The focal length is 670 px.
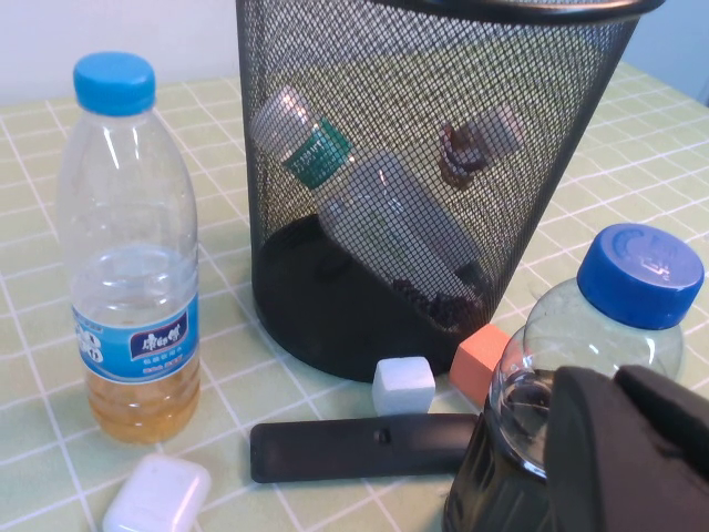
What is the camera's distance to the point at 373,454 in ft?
1.273

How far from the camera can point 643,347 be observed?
0.799ft

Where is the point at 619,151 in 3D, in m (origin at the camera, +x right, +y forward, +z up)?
(0.296, 0.738, 0.136)

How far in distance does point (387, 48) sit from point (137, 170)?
0.118m

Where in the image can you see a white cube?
(401, 384)

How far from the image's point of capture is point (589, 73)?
1.059 ft

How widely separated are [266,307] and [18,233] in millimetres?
215

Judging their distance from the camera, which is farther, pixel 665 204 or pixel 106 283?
pixel 665 204

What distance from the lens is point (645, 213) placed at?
0.646m

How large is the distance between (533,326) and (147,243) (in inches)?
6.71

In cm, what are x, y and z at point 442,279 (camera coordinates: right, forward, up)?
(5.6, 40.0, -0.3)

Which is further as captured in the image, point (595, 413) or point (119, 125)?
point (119, 125)

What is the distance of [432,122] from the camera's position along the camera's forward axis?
0.320 meters

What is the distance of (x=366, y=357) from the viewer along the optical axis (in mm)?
432

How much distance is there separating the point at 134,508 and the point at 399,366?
170 millimetres

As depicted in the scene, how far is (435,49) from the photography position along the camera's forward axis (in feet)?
0.940

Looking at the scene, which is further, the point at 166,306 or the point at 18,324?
the point at 18,324

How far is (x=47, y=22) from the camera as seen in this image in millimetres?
649
